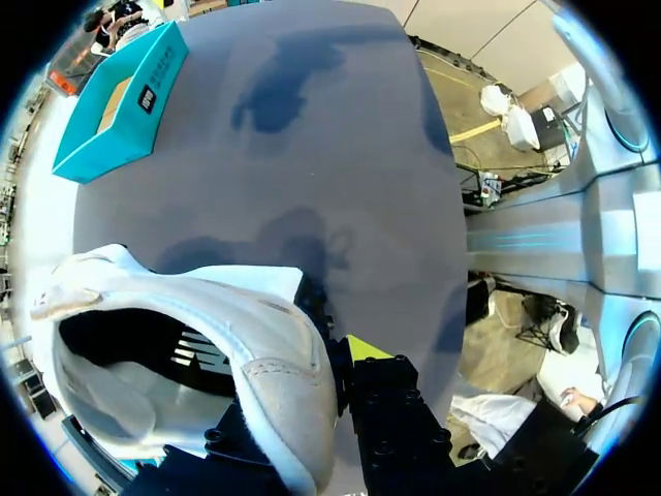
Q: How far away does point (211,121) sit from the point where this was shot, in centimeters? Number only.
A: 32.4
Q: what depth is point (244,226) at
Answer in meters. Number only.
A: 0.335
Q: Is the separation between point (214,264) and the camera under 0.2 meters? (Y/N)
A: N.
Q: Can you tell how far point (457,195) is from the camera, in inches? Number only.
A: 15.3
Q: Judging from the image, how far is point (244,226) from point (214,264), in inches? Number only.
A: 3.2
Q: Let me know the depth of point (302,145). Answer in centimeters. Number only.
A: 34.8
